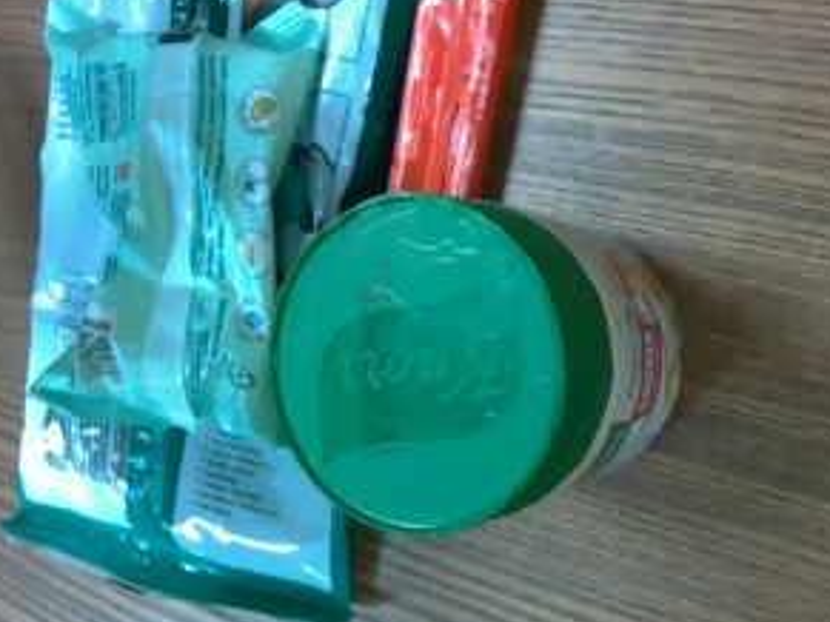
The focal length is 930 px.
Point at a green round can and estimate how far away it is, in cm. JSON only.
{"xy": [474, 320], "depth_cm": 17.0}
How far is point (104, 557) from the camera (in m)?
0.312
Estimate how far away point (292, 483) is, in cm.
28.2
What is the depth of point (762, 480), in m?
0.234
